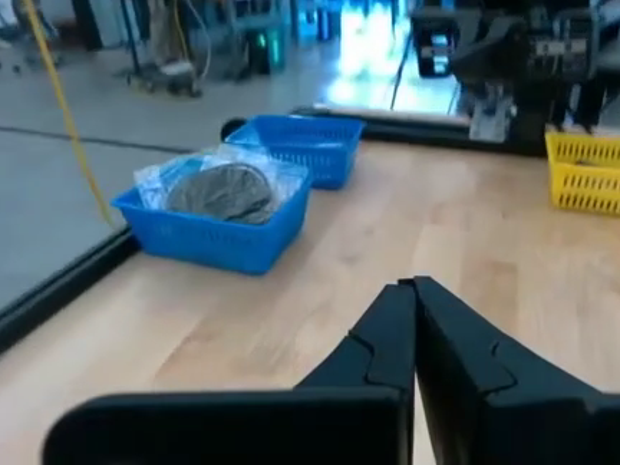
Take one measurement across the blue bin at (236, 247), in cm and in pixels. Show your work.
Real span ~ 15.4 cm
Opposite edges: (136, 235), (302, 224)
Apparent span = sqrt((302 - 136)**2 + (235 - 224)**2) = 166 px
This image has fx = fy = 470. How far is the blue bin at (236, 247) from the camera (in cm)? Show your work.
Depth = focal length * real span / apparent span = 470 * 15.4 / 166 = 43.6 cm
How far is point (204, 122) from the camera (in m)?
3.00
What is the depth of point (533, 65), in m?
0.42
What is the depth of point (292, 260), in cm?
43.0
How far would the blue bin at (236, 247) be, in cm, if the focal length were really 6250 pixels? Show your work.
Depth = focal length * real span / apparent span = 6250 * 15.4 / 166 = 579.8 cm
